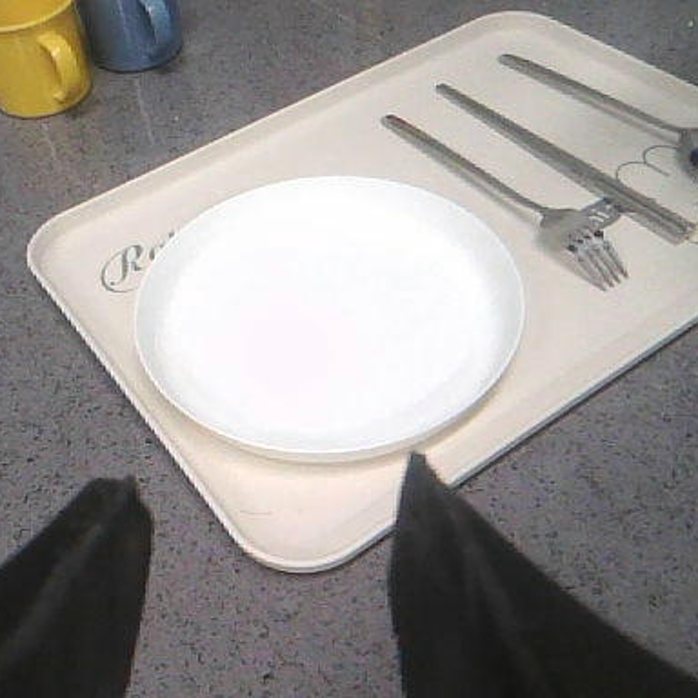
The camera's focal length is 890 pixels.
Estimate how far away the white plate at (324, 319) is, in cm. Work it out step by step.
True size ≈ 18.1 cm
Edges: (135, 319), (522, 319)
Size in the image = 522 - 135 = 387 px
Distance = focal length * true size / size in the image = 890 * 18.1 / 387 = 41.6 cm
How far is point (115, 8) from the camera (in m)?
0.586
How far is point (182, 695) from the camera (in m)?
0.322
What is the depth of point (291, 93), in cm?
58.5
